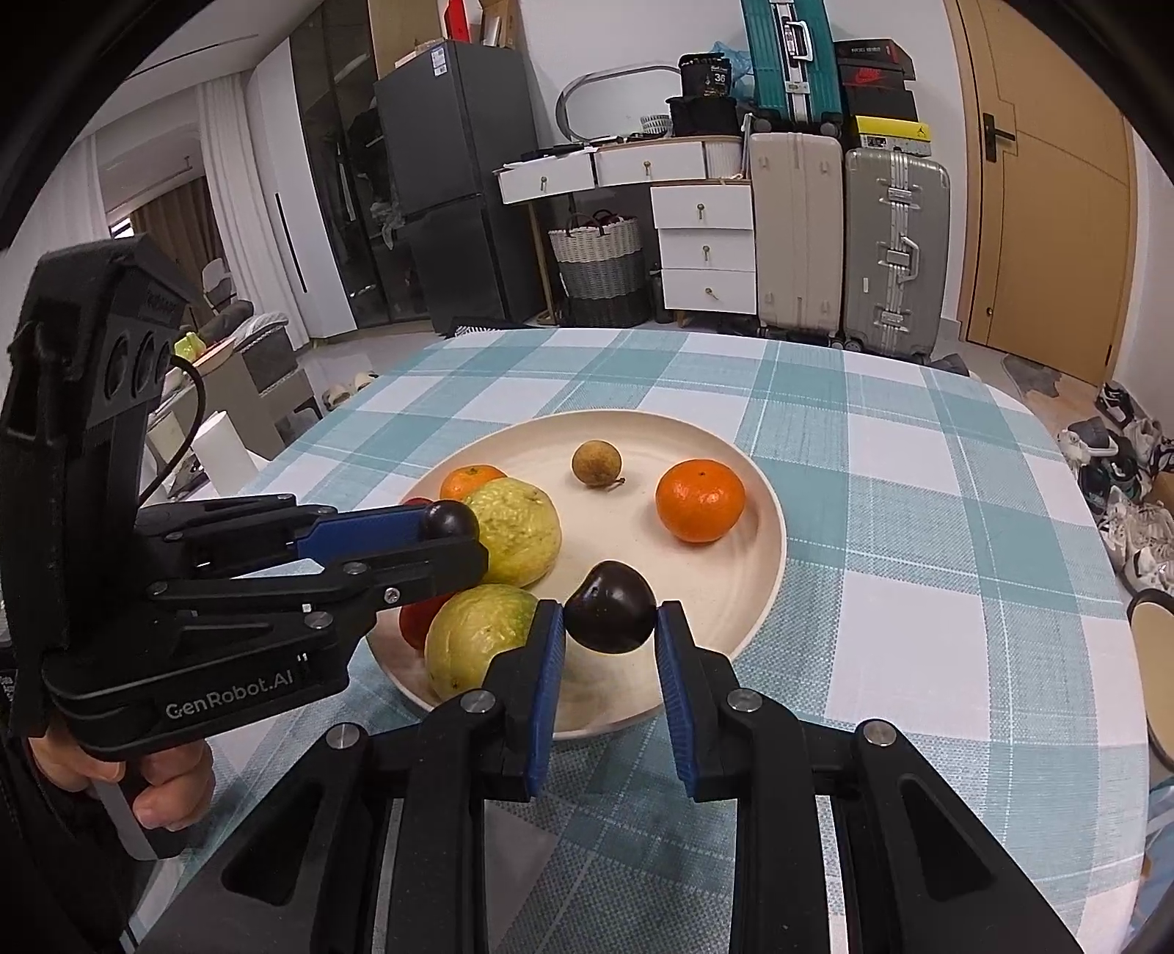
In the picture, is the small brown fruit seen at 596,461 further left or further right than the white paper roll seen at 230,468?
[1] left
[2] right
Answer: [2]
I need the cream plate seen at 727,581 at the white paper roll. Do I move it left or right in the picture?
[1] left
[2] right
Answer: [1]
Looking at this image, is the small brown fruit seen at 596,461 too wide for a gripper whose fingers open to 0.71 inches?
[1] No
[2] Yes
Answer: [2]
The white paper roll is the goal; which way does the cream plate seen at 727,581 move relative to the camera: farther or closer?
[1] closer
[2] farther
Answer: [2]
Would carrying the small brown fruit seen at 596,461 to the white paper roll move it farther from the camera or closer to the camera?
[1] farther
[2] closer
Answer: [1]
